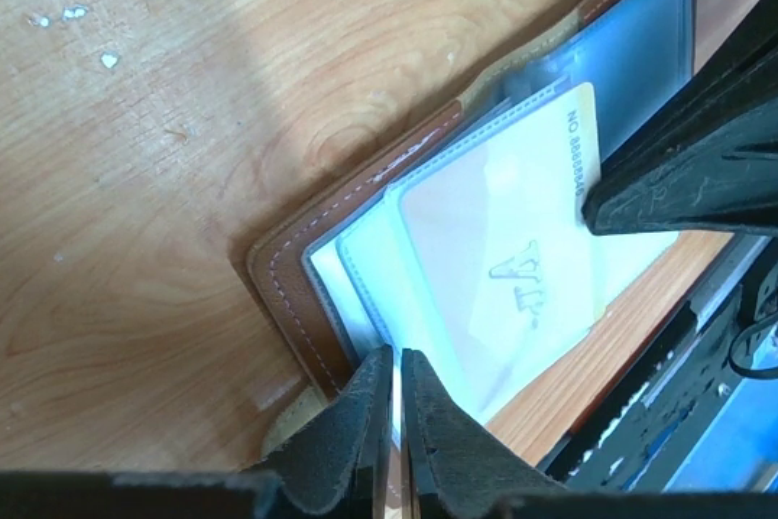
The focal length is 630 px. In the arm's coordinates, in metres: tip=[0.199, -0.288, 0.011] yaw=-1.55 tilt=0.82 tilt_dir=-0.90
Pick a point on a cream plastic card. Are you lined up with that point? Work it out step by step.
Cream plastic card: pixel (506, 246)
Where the gripper would land if it went straight down: (373, 348)
Offset right in the picture ≈ 0.034 m
Offset up in the picture ≈ 0.022 m
Picture right, in the arm's axes = (cos(yaw), sin(yaw)) = (cos(-1.55), sin(-1.55)) = (0.021, -1.000)
Picture up, in the arm's axes = (-sin(yaw), cos(yaw)) = (1.000, 0.021)
Move = offset right × picture right + offset up × picture up = 0.034 × (0.021, -1.000) + 0.022 × (1.000, 0.021) = (0.023, -0.034) m
New position = tip + move = (0.199, -0.288) + (0.023, -0.034) = (0.222, -0.322) m
Distance to move = √(0.023² + (-0.034)²) = 0.041 m
Lined up (within 0.02 m)? 0.041 ≥ 0.02, so no
